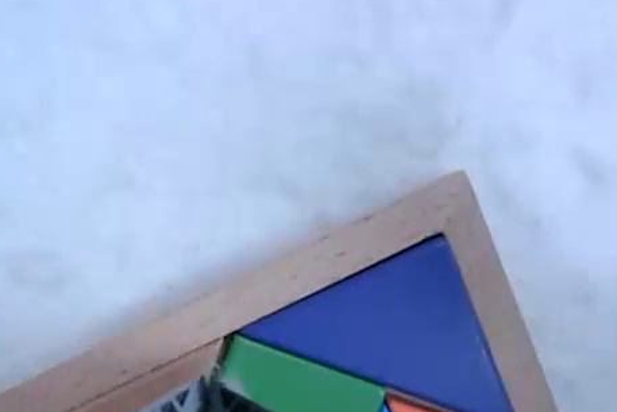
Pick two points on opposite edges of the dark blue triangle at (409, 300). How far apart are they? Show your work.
Physical size: about 3.3 cm
Endpoints: (379, 382), (433, 236)
Apparent size = sqrt((433 - 379)^2 + (382 - 236)^2) = 156 px
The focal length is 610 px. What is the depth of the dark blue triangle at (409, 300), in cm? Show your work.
Distance from the camera = focal length * physical size / apparent size = 610 * 3.3 / 156 = 12.9 cm
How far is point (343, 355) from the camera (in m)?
0.129
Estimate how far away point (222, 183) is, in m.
0.132
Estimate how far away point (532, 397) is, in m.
0.133
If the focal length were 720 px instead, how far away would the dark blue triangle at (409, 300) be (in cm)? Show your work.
Distance from the camera = focal length * physical size / apparent size = 720 * 3.3 / 156 = 15.2 cm
